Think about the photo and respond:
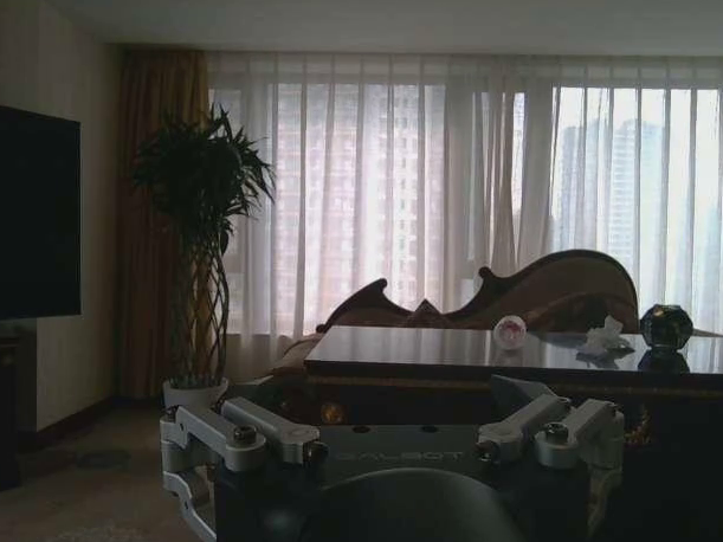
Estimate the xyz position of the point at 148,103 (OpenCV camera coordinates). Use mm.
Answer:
(-1347, -1060, 2923)

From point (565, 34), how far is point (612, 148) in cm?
86.1

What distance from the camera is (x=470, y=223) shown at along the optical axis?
303.9 cm

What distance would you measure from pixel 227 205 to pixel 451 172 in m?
1.461

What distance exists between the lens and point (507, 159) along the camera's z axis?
3.022 meters

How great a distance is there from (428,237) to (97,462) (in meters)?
2.218

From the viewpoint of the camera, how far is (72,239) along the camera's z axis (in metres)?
2.173

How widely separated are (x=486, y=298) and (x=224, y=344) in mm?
1395

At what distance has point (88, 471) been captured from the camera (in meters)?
2.071

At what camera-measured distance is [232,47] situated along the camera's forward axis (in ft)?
9.464

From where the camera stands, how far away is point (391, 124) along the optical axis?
3045mm

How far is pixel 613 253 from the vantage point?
2.995m

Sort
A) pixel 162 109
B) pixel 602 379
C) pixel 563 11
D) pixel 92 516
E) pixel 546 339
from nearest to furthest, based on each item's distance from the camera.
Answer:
pixel 602 379, pixel 546 339, pixel 92 516, pixel 563 11, pixel 162 109

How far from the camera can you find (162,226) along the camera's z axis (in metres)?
2.920

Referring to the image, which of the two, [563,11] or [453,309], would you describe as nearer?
[563,11]

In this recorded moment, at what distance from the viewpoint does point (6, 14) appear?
219.5 centimetres

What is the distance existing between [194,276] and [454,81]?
2037 mm

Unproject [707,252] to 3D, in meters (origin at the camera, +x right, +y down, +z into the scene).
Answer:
(2.242, -0.119, 2.993)

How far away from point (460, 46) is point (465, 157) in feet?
2.166

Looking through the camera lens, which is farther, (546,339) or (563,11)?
(563,11)

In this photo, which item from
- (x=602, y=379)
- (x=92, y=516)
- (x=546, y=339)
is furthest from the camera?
(x=92, y=516)

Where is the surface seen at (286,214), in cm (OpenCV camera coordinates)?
(-49.5, -37.4, 307.9)

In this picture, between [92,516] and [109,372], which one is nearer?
[92,516]
